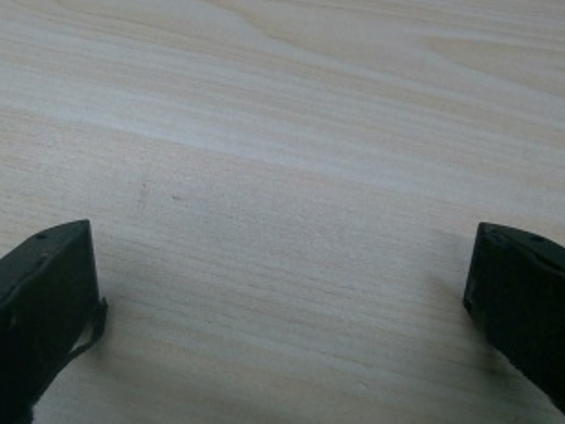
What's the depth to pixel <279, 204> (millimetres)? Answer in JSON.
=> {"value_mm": 113}
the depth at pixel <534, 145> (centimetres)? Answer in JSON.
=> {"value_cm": 13}
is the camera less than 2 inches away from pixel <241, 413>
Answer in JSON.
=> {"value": false}
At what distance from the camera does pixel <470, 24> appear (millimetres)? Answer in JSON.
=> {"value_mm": 154}
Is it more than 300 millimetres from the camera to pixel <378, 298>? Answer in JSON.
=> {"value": false}
